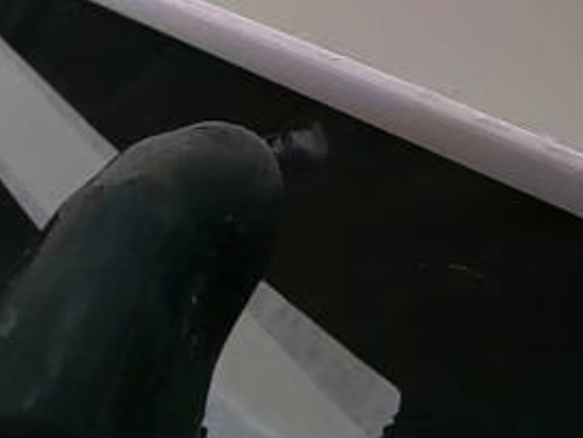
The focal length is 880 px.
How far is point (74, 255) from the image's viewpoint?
0.227ft

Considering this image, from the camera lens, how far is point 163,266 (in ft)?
0.23

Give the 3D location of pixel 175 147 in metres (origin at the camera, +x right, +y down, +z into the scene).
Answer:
(-0.011, -0.007, 0.086)

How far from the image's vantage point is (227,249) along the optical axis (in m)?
0.08

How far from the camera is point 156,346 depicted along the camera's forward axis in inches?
2.75

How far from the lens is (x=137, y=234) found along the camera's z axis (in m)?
0.07

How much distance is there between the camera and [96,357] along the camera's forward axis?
0.06m

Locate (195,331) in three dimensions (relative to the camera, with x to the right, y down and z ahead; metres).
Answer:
(-0.008, 0.009, 0.078)

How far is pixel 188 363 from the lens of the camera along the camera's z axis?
0.08 m

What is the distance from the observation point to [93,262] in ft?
0.23

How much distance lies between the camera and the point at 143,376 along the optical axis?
68 millimetres
